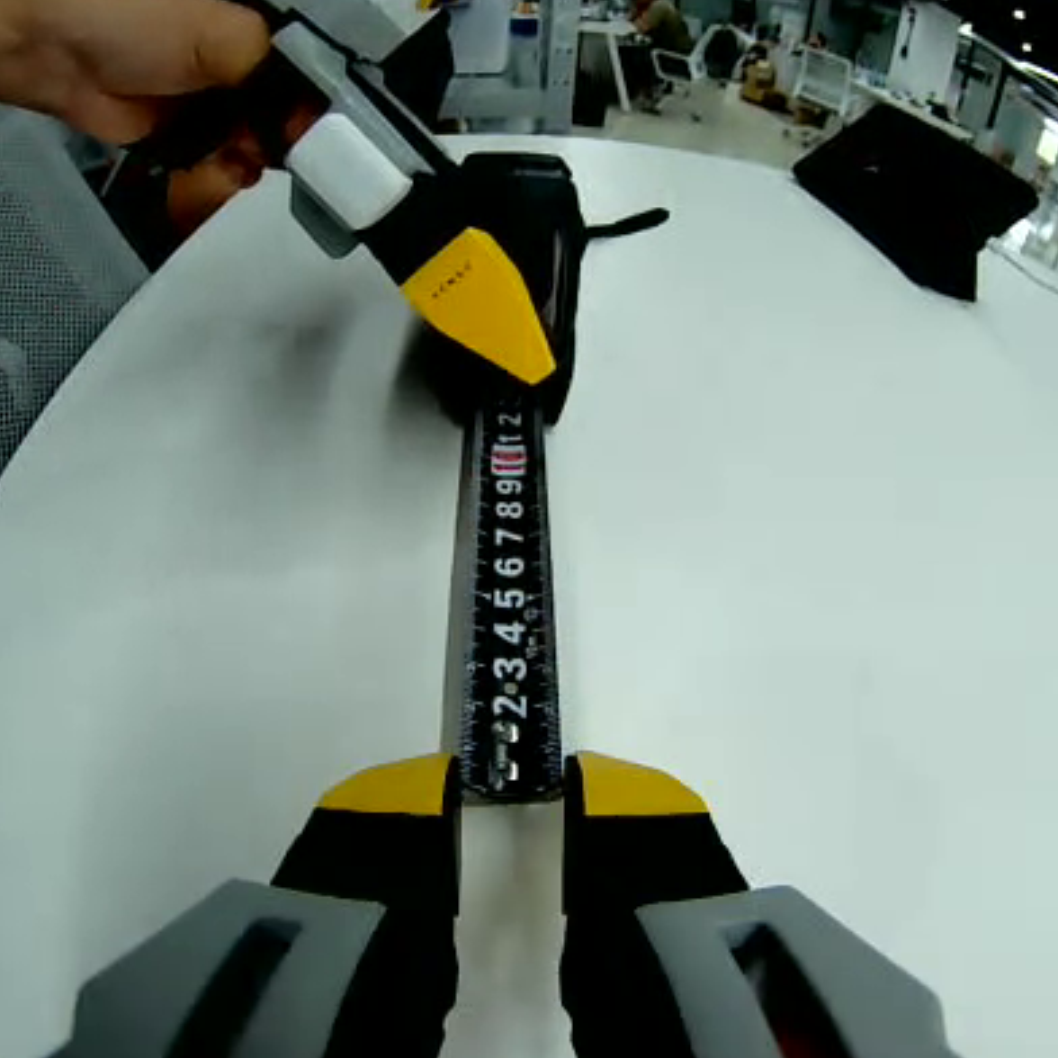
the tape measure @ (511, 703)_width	2.3 cm
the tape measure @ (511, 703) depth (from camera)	12.1 cm
